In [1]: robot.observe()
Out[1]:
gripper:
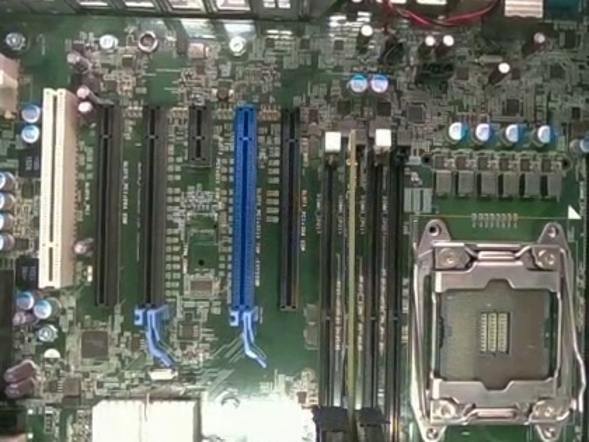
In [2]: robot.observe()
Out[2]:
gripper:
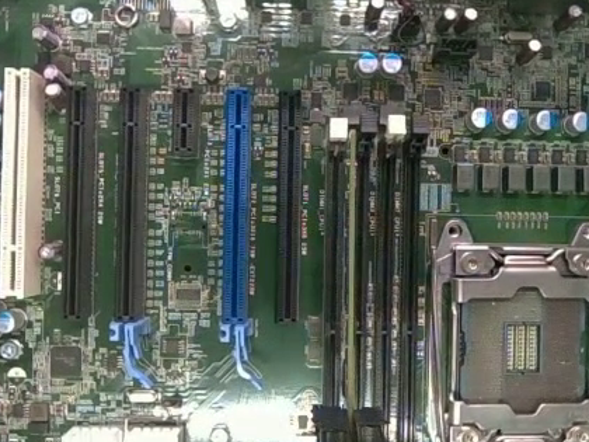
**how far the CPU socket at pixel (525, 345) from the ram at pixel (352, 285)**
About 2.9 inches

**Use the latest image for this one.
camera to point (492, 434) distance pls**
About 8.5 inches

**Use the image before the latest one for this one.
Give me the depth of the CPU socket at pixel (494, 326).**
About 9.8 inches

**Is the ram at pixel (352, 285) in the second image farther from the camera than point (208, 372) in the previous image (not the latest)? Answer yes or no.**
No

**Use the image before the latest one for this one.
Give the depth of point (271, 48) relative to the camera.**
About 10.0 inches

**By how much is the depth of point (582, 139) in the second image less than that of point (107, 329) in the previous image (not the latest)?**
1.3 inches

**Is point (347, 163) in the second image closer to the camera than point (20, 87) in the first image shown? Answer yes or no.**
Yes

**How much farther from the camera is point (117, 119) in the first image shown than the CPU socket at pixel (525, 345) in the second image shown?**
1.4 inches

